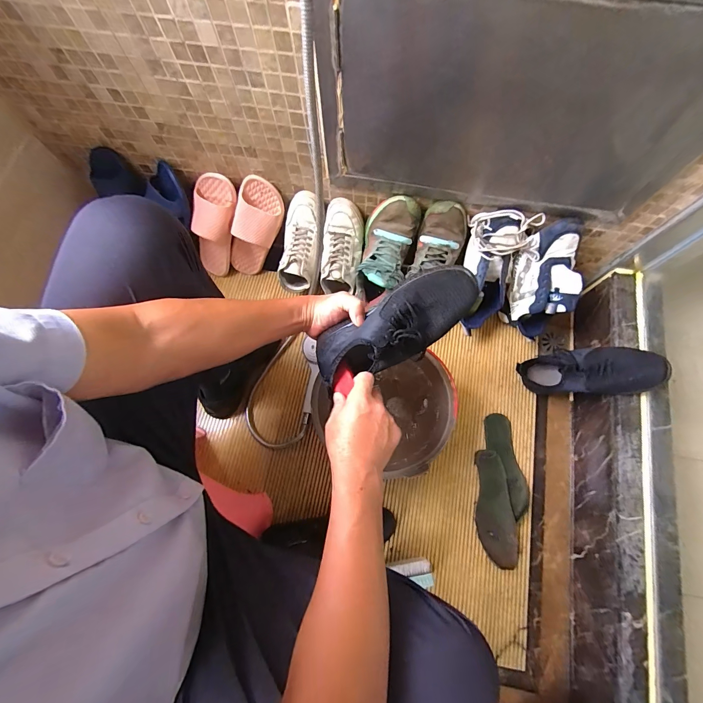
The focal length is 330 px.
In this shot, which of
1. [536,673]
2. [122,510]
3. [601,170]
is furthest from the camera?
[536,673]

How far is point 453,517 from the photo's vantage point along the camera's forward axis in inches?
28.13

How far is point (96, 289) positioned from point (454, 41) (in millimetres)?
550

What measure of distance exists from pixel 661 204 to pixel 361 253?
1.916 feet

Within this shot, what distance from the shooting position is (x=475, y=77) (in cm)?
47.1

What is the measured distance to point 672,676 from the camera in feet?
1.71

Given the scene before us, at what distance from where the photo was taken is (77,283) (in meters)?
0.39

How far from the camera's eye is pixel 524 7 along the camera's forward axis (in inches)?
15.23

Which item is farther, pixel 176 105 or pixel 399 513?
pixel 399 513

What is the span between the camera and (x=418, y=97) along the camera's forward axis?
0.51 metres

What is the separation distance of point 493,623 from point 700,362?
842 millimetres

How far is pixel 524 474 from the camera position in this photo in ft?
2.43

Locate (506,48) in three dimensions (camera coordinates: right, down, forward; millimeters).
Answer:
(204, -396, 431)

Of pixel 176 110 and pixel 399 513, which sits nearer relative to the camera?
pixel 176 110

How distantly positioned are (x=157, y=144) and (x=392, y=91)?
0.51 metres

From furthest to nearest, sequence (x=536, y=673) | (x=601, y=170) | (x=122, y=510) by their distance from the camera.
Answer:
(x=536, y=673)
(x=601, y=170)
(x=122, y=510)

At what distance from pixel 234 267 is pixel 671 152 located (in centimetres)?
91.7

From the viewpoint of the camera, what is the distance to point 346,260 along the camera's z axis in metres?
0.77

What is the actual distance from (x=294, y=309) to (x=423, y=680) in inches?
17.87

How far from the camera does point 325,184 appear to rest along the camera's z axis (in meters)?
0.70

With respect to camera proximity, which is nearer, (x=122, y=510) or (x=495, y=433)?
(x=122, y=510)

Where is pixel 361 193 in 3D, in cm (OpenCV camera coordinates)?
(2.3, -34.0, 70.9)

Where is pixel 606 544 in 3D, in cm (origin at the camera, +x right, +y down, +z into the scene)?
(50.1, 38.0, 62.3)
